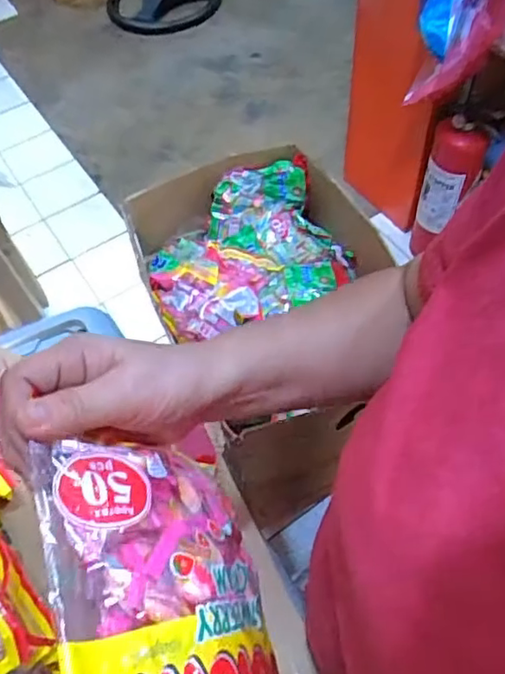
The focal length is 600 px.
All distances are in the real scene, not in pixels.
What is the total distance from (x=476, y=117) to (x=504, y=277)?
4.091ft

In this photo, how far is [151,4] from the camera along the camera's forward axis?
7.886 feet

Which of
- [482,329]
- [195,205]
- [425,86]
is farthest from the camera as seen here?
[425,86]

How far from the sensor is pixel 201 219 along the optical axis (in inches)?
40.37

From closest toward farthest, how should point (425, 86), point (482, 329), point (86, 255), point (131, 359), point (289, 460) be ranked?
point (482, 329)
point (131, 359)
point (289, 460)
point (425, 86)
point (86, 255)

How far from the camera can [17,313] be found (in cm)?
131.3

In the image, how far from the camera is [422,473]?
0.274m

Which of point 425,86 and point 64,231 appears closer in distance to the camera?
point 425,86

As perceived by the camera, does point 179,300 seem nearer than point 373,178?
Yes

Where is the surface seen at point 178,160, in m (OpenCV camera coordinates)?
(-0.256, -0.615, 2.091)

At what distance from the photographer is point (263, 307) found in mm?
895

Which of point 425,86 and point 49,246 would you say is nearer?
point 425,86

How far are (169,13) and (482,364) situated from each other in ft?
8.095

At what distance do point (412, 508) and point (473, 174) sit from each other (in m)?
1.337

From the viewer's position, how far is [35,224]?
1863 millimetres

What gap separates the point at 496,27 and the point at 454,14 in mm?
83

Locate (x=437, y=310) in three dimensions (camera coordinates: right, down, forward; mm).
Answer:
(95, -14, 305)

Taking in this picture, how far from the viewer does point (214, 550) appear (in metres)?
0.317

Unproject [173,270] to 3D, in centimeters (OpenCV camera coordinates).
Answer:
(-12.4, -10.6, 95.0)

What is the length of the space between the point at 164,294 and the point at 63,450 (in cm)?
60.7

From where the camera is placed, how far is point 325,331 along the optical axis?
0.395m

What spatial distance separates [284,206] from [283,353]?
652 millimetres

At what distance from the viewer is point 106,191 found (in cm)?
191.3
